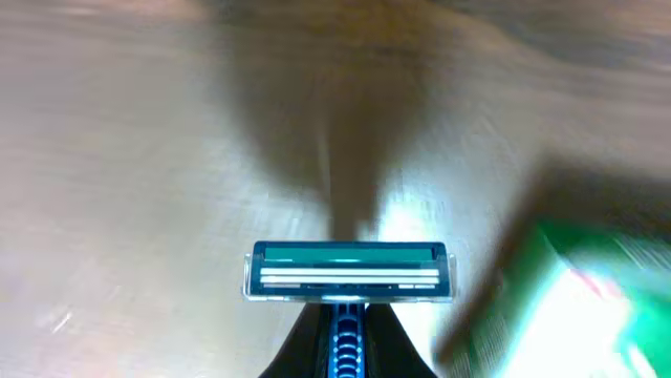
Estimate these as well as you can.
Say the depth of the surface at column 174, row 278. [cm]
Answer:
13.5 cm from the camera.
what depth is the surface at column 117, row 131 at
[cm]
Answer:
It's 10.4 cm away.
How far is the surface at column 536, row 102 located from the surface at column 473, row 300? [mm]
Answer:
They're about 76 mm apart.
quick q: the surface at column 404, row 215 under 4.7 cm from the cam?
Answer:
no
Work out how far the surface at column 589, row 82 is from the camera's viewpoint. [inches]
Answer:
The depth is 3.4 in.
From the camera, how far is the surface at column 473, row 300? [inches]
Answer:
Estimated at 5.0 in.
